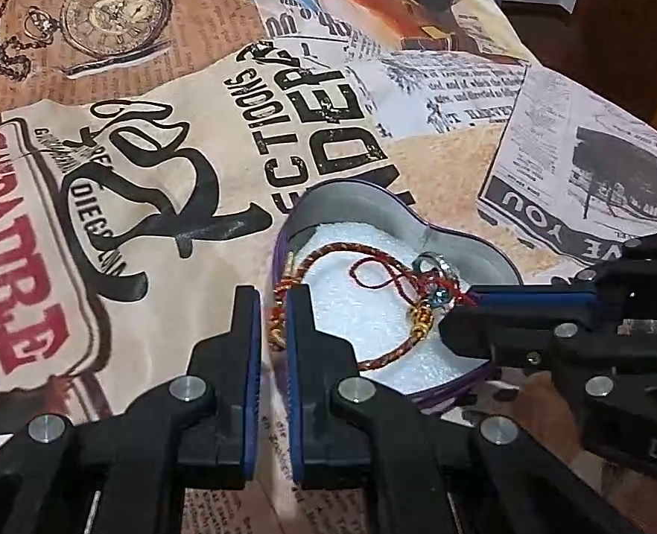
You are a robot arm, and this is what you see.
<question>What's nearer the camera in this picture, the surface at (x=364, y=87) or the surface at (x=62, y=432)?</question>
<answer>The surface at (x=62, y=432).</answer>
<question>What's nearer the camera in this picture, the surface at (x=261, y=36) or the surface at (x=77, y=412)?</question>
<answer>The surface at (x=77, y=412).</answer>
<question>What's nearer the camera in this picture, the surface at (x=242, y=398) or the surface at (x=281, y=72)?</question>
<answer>The surface at (x=242, y=398).</answer>
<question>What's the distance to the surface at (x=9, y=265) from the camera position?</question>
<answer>17.9 cm.</answer>
